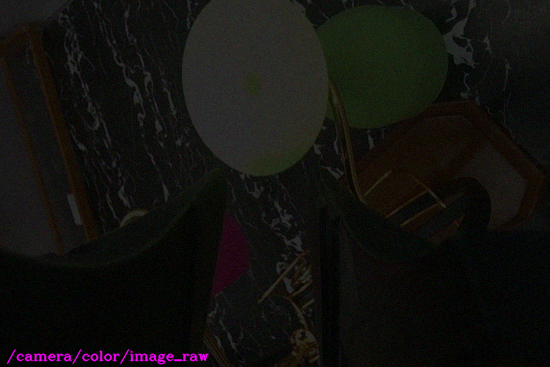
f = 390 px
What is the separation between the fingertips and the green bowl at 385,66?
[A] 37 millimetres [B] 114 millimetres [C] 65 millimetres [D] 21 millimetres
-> [B]
